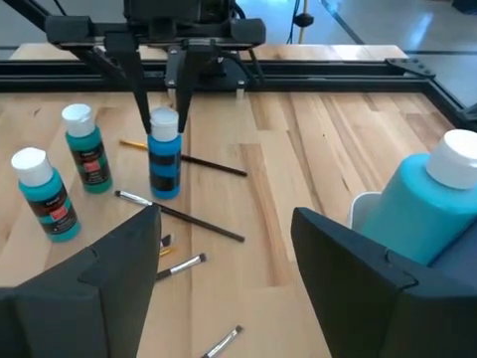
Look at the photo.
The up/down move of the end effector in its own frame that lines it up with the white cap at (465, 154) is 0.4 inches up.
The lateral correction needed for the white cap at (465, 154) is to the right.
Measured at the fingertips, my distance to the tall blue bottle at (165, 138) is 8.2 inches.
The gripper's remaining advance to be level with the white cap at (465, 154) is 2.7 inches.
